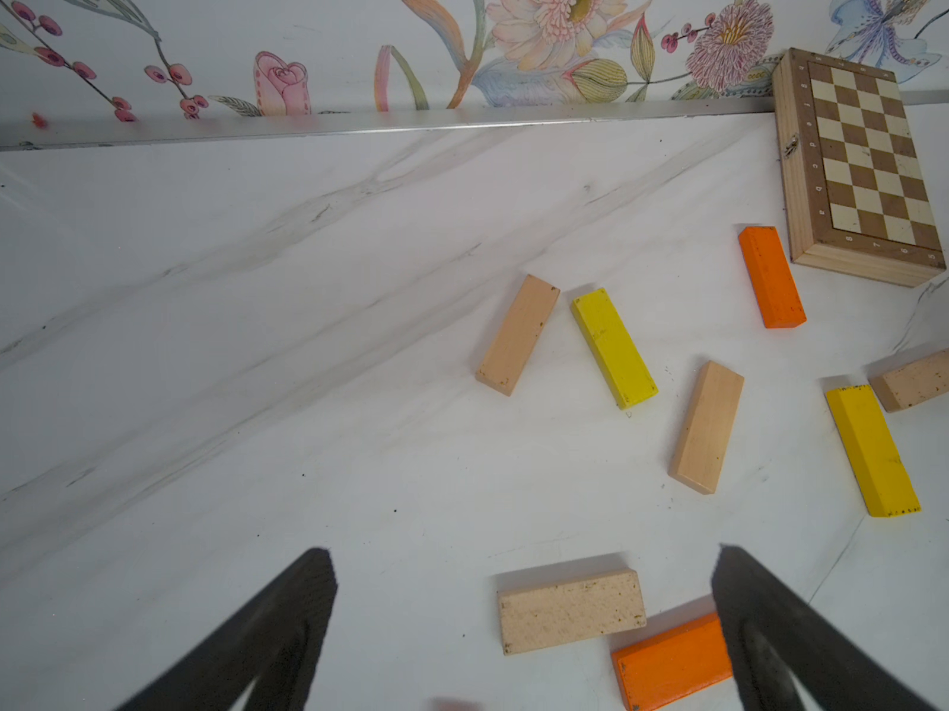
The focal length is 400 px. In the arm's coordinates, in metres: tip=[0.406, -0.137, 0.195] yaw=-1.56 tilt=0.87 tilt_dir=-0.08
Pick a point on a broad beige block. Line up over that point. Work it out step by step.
Broad beige block: at (549, 615)
Where the gripper would land: (498, 542)
Offset right in the picture ≈ 0.032 m
Offset up in the picture ≈ -0.037 m
Picture right, in the arm's axes = (cos(yaw), sin(yaw)) = (cos(-1.56), sin(-1.56)) = (0.011, -1.000)
Picture up, in the arm's axes = (-sin(yaw), cos(yaw)) = (1.000, 0.011)
Move = offset right × picture right + offset up × picture up = 0.032 × (0.011, -1.000) + (-0.037) × (1.000, 0.011) = (-0.037, -0.032) m
New position = tip + move = (0.406, -0.137) + (-0.037, -0.032) = (0.369, -0.169) m
Distance to move = √((-0.037)² + (-0.032)²) = 0.049 m
Lined up before the move (within 0.02 m)? 0.049 ≥ 0.02, so no
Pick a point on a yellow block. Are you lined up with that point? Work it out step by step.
Yellow block: at (873, 455)
Where the gripper would land: (498, 542)
Offset right in the picture ≈ 0.274 m
Offset up in the picture ≈ 0.052 m
Picture right, in the arm's axes = (cos(yaw), sin(yaw)) = (cos(-1.56), sin(-1.56)) = (0.011, -1.000)
Picture up, in the arm's axes = (-sin(yaw), cos(yaw)) = (1.000, 0.011)
Move = offset right × picture right + offset up × picture up = 0.274 × (0.011, -1.000) + 0.052 × (1.000, 0.011) = (0.055, -0.273) m
New position = tip + move = (0.406, -0.137) + (0.055, -0.273) = (0.461, -0.410) m
Distance to move = √(0.055² + (-0.273)²) = 0.278 m
Lined up (within 0.02 m)? 0.278 ≥ 0.02, so no
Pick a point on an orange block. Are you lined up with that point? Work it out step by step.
Orange block: at (774, 287)
Where the gripper would land: (498, 542)
Offset right in the picture ≈ 0.230 m
Offset up in the picture ≈ 0.183 m
Picture right, in the arm's axes = (cos(yaw), sin(yaw)) = (cos(-1.56), sin(-1.56)) = (0.011, -1.000)
Picture up, in the arm's axes = (-sin(yaw), cos(yaw)) = (1.000, 0.011)
Move = offset right × picture right + offset up × picture up = 0.230 × (0.011, -1.000) + 0.183 × (1.000, 0.011) = (0.186, -0.228) m
New position = tip + move = (0.406, -0.137) + (0.186, -0.228) = (0.592, -0.365) m
Distance to move = √(0.186² + (-0.228)²) = 0.294 m
Lined up (within 0.02 m)? 0.294 ≥ 0.02, so no
